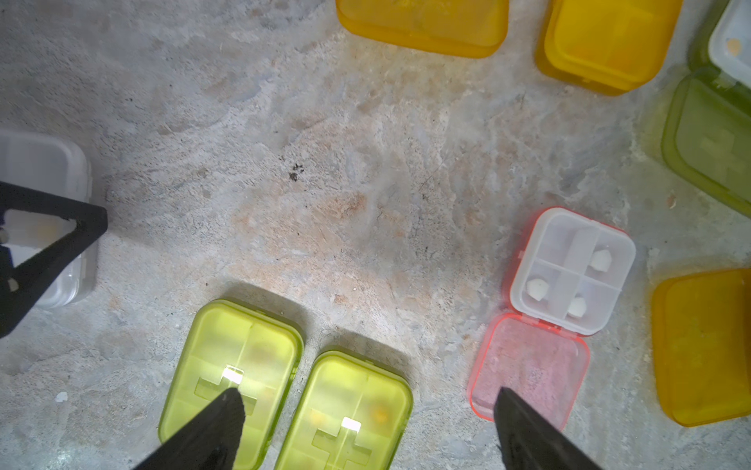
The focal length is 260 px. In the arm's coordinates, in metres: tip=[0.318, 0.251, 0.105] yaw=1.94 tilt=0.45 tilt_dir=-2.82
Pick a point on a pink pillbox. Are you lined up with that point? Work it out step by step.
Pink pillbox: at (569, 268)
Spot straight below the gripper: (362, 323)
Gap right in the picture ≈ 0.143 m
Gap up in the picture ≈ 0.038 m
Picture right, in the arm's axes = (cos(yaw), sin(yaw)) = (cos(1.94), sin(1.94)) = (-0.361, 0.933)
Picture up, in the arm's axes = (-sin(yaw), cos(yaw)) = (-0.933, -0.361)
Move = gap right × picture right + gap up × picture up = 0.143 × (-0.361, 0.933) + 0.038 × (-0.933, -0.361) = (-0.087, 0.120) m
Goal = tip + move = (0.318, 0.251) + (-0.087, 0.120) = (0.231, 0.371) m
Distance to move = √((-0.087)² + 0.120²) = 0.148 m
Lined up (within 0.02 m)? 0.148 ≥ 0.02, so no
